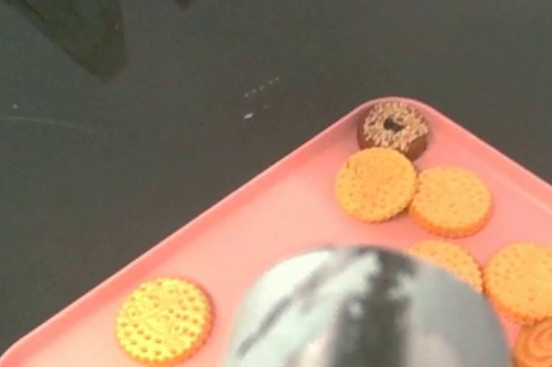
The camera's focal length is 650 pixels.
Is the width of the orange cookie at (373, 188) under 9.6 centimeters? True or false? true
Must the orange cookie go left or right to be in the horizontal centre of the picture? left
